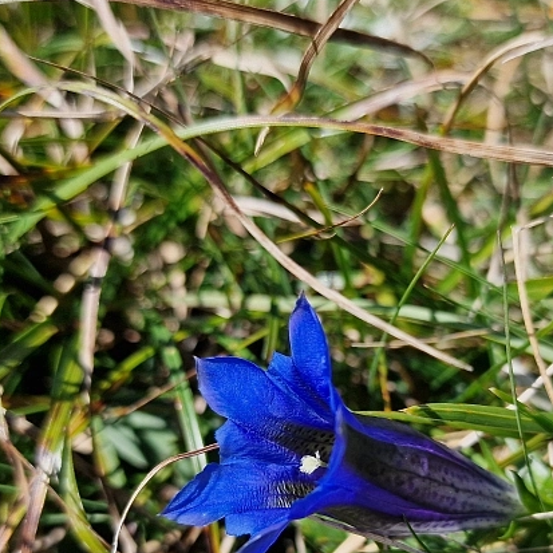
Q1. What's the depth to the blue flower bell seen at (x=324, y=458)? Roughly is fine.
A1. 22cm

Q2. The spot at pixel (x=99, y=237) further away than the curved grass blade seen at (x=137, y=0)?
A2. Yes

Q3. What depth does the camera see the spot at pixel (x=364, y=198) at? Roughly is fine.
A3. 27cm

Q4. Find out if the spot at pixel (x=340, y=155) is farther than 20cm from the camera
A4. Yes

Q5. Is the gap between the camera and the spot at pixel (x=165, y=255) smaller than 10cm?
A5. No

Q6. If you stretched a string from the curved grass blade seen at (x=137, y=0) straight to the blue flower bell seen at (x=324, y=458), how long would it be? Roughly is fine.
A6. 8cm

